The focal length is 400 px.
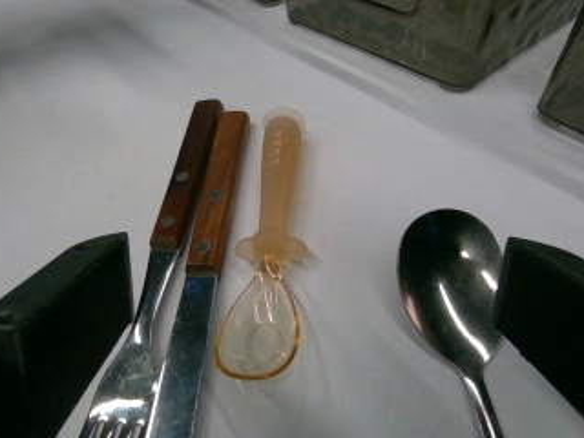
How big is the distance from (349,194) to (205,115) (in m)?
0.089

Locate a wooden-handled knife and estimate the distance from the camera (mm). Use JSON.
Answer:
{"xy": [199, 274], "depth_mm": 148}

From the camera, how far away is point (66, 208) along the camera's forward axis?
0.190m

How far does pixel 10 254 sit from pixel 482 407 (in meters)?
0.196

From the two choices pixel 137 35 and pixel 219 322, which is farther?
pixel 137 35

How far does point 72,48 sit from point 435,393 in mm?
346

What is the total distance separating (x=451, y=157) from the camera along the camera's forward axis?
0.180 m

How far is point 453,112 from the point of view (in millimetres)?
200

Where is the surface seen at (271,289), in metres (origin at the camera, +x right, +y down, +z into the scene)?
(-0.008, 0.025, 0.142)

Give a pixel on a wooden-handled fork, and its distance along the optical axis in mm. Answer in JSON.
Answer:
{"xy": [159, 265], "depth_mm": 153}

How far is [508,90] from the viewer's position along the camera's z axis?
206 mm

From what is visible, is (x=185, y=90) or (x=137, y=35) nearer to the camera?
(x=185, y=90)

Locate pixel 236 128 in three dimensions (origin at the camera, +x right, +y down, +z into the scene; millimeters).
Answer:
(-28, -45, 196)

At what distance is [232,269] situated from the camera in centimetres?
15.5

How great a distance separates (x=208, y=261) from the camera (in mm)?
148

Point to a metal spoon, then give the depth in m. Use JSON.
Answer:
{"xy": [449, 292], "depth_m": 0.126}

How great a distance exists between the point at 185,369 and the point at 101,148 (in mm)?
147

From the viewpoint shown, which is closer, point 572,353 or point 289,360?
point 572,353

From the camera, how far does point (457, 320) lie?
0.123 metres

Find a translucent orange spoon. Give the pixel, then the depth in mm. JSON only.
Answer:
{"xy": [269, 265], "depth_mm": 147}

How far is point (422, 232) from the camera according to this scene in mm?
133
